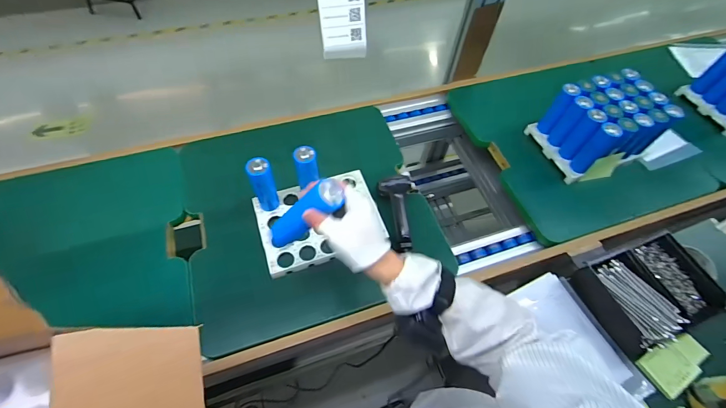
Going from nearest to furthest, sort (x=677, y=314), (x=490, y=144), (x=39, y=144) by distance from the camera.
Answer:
1. (x=677, y=314)
2. (x=490, y=144)
3. (x=39, y=144)

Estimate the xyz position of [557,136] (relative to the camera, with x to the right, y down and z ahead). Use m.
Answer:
(0.463, -0.161, 0.822)

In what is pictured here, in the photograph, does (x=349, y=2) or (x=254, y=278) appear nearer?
(x=349, y=2)

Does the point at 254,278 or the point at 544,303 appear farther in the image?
the point at 254,278

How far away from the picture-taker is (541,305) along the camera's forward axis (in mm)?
669

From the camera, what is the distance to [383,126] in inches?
33.56

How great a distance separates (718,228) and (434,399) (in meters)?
0.759

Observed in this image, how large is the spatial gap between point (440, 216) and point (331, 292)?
648mm

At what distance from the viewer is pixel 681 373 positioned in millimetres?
602

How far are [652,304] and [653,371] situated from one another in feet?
0.379

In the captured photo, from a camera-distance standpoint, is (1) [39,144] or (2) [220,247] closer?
(2) [220,247]

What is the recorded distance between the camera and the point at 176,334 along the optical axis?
0.392 m

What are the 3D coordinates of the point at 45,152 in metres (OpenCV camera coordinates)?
(-1.881, -0.307, 2.042)

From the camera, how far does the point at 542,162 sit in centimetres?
84.0

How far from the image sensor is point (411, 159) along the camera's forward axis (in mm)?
1360

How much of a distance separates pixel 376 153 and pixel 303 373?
0.937m

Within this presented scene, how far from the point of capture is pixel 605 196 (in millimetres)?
807

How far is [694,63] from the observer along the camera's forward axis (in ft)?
3.314

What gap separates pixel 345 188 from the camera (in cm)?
43.6

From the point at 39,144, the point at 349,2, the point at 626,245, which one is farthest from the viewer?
the point at 39,144

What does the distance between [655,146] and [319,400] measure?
130.7 cm

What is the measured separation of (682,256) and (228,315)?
952 mm

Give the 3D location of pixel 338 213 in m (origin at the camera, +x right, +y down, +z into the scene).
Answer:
(-0.031, 0.012, 0.439)
